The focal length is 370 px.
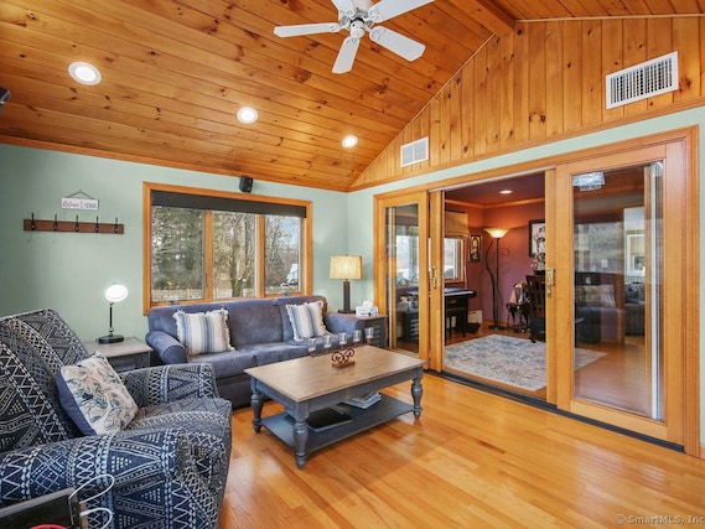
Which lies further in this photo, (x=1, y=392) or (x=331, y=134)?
(x=331, y=134)

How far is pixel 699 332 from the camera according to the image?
2417 millimetres

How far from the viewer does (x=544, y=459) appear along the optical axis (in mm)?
2376

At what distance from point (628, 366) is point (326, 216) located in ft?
12.0

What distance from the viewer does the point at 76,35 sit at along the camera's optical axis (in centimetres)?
248

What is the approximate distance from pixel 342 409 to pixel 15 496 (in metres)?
2.04

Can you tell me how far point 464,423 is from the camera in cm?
290

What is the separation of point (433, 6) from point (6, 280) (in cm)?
421

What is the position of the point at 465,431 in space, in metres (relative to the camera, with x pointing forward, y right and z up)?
(2.75, 0.84, -1.25)

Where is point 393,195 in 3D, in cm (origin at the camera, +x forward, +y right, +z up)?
(458, 51, 87)

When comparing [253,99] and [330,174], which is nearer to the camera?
[253,99]

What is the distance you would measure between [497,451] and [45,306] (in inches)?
151

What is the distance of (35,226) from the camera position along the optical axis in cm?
312

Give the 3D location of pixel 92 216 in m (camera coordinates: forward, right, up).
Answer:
(3.40, -2.42, 0.45)

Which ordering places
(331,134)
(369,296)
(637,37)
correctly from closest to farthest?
(637,37)
(331,134)
(369,296)

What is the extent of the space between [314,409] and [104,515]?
1201mm

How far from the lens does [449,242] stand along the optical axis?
6.80 metres

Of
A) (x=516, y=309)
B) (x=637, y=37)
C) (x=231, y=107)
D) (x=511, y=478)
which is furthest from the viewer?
(x=516, y=309)

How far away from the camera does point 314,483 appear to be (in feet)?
6.99

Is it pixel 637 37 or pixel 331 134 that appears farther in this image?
pixel 331 134

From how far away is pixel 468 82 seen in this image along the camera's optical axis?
3.74 meters

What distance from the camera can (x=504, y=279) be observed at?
720cm

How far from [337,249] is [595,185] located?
3.16 metres
